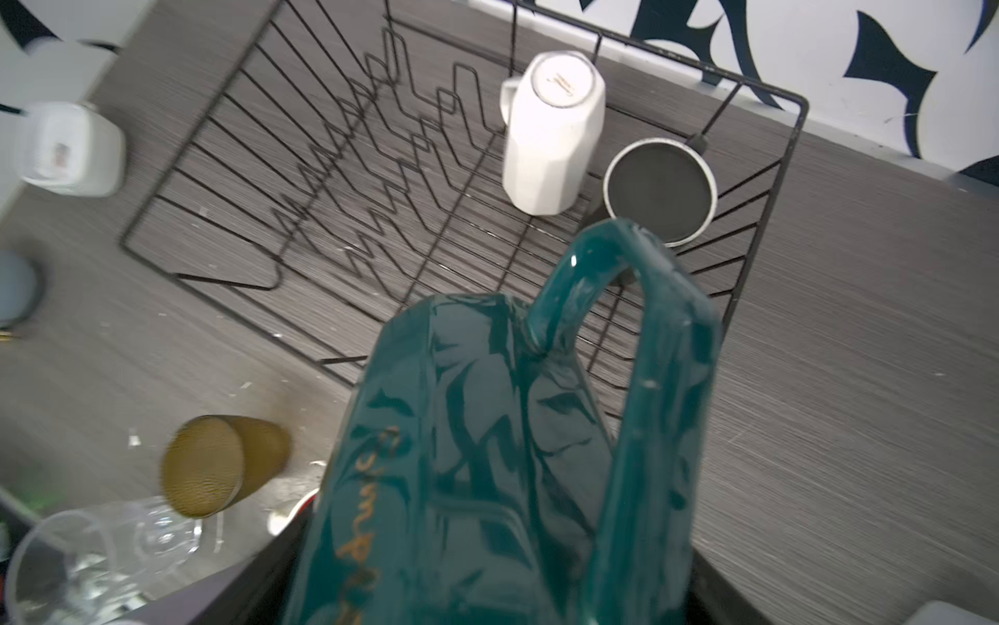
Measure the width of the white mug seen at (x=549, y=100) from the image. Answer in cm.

The estimated width of the white mug seen at (x=549, y=100) is 7.4 centimeters.

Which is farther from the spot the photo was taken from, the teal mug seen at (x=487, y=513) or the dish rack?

In this photo, of the teal mug seen at (x=487, y=513) and the dish rack, the more distant one is the dish rack.

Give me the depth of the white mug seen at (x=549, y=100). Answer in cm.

Relative to the camera, the white mug seen at (x=549, y=100) sits at a depth of 25.4 centimeters.

